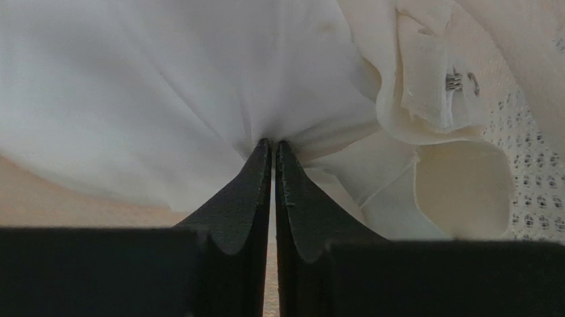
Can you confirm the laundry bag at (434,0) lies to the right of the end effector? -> yes
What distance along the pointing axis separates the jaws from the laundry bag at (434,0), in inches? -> 1.8
